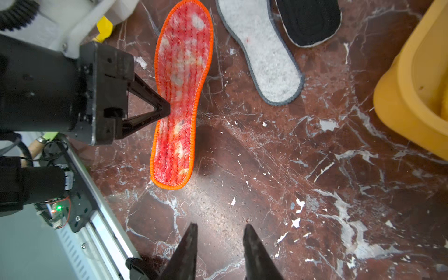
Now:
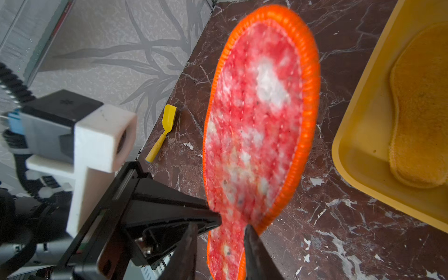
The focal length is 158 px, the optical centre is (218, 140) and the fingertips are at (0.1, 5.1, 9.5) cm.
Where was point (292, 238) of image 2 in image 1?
[280, 197]
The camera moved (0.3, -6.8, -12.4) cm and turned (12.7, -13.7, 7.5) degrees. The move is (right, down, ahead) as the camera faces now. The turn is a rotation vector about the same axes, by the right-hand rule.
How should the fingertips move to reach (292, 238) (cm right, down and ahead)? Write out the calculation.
In image 1: (280, 197)
Lens distortion: small
Without the rotation = (280, 197) rotated by (-12.7, 13.7, -7.5) degrees = (353, 240)
Disparity in x = 353 - 292 = 61 px
Pixels from centre = 353 - 218 = 135 px
Depth = (focal length * move right - pixels from centre * move ahead) / disparity = (158 * 0.3 - 135 * (-12.4)) / 61 = (47.4 - (-1674)) / 61 = 1721.4 / 61 = 28.2 cm
Right of the camera ~ 13.3 cm
Down from the camera ~ 16.3 cm
Offset = (right, down, depth) - fingertips = (13.3, 16.3, 28.2) - (0.1, 5.1, 9.5) = (13.2, 11.2, 18.7) cm
Would closing now pinch that exact spot? no
